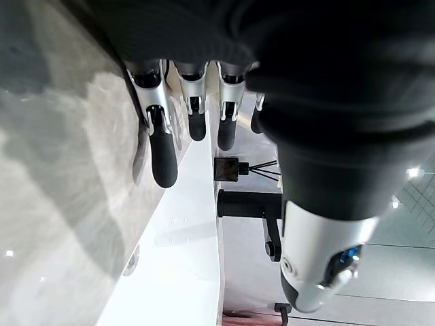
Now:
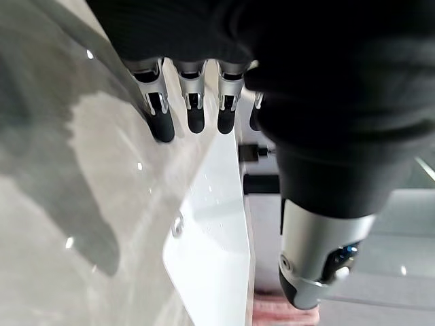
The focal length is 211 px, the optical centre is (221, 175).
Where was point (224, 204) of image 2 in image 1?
[194, 227]
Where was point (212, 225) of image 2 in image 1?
[178, 250]
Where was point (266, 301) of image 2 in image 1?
out of view
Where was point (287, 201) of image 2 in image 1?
on the gripper
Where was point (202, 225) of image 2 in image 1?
[166, 250]
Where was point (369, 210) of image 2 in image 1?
on the gripper
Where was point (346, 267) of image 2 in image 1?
on the gripper
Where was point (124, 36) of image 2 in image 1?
on the gripper
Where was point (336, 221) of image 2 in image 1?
on the gripper
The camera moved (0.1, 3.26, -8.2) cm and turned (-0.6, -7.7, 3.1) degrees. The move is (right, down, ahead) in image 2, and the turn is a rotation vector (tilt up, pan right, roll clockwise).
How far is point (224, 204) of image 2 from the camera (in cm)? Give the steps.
Same point in image 1: (194, 227)
Lens distortion: small
Corrected for the turn = (194, 227) rotated by (0.6, 7.7, -3.1) degrees = (225, 225)
Shift in y = 225 - 204 = 21 px
Pixels from centre = 225 - 175 = 50 px
Depth = (focal length · move down - pixels from centre · move ahead) / shift = (211 · 3.26 - 50 · (-8.2)) / 21 = (687.86 - (-410)) / 21 = 1097.86 / 21 = 52.3 cm
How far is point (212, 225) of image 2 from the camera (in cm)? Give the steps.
Same point in image 1: (178, 250)
Lens distortion: small
Corrected for the turn = (178, 250) rotated by (0.6, 7.7, -3.1) degrees = (211, 248)
Shift in y = 248 - 225 = 23 px
Pixels from centre = 248 - 175 = 73 px
Depth = (focal length · move down - pixels from centre · move ahead) / shift = (211 · 3.26 - 73 · (-8.2)) / 23 = (687.86 - (-598.6)) / 23 = 1286.46 / 23 = 55.9 cm
